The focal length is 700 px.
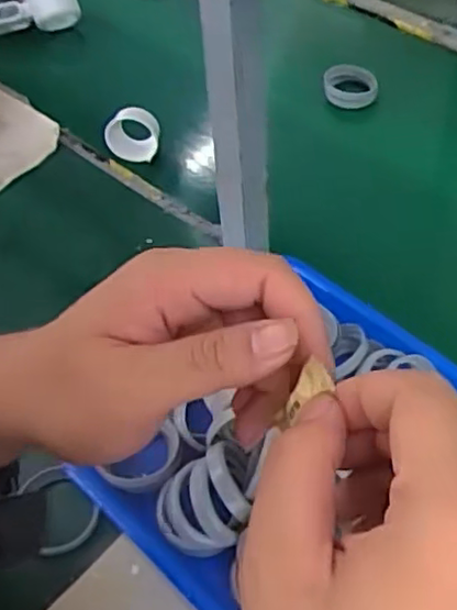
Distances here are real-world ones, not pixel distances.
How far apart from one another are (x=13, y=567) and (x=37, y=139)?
476 millimetres

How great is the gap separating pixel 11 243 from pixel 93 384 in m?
0.47

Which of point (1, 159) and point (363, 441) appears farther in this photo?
point (1, 159)

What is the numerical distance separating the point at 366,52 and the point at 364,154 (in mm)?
184

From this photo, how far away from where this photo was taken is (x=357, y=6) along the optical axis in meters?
0.95

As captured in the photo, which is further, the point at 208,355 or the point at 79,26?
the point at 79,26

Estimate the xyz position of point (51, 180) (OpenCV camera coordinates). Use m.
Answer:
(-0.187, -0.133, 0.754)

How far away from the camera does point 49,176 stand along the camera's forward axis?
0.76 metres

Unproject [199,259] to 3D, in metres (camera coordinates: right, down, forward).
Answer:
(-0.011, -0.017, 0.264)

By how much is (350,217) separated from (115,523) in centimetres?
42.2

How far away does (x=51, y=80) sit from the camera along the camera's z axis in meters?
1.01

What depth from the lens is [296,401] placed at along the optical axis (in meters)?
0.25

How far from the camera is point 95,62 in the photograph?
99.7cm

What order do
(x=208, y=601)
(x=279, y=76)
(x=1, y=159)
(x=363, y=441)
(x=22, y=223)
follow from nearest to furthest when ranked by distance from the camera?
(x=363, y=441)
(x=208, y=601)
(x=22, y=223)
(x=1, y=159)
(x=279, y=76)

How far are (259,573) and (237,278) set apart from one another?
0.334ft

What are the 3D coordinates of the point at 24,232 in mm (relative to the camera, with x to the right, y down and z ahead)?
(-199, -72, 702)

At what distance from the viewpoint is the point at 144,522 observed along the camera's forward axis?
497mm

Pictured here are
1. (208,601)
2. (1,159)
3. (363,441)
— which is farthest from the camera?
(1,159)

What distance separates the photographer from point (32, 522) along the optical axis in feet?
1.14

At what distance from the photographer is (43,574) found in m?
0.51

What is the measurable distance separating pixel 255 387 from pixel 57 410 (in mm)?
78

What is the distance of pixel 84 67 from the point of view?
100.3 centimetres

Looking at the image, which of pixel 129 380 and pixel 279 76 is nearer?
pixel 129 380
